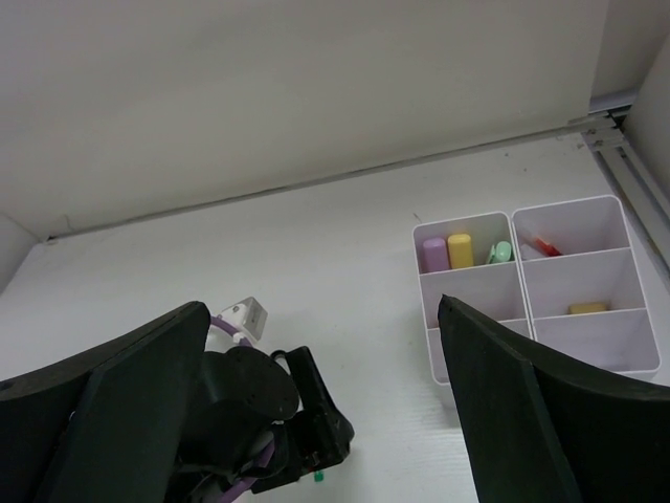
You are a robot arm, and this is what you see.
Find the distance between the organizer at pixel (516, 262) and the camera. (Unit: cm)

About 38.9 cm

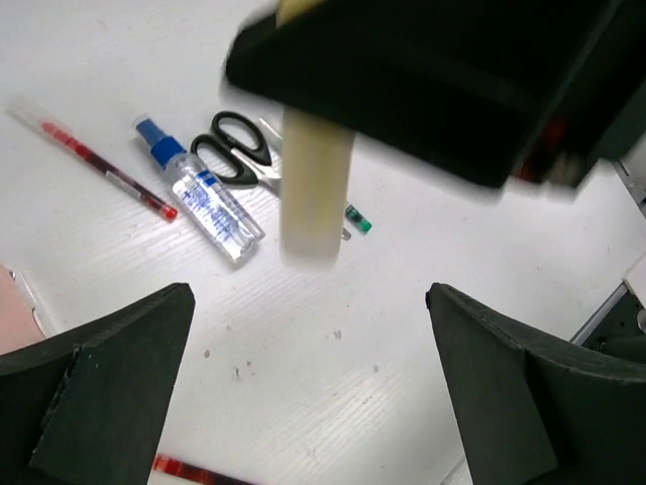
Find the distance between the scissors at pixel (237, 162) and the camera. (Unit: cm)

About 33.3 cm

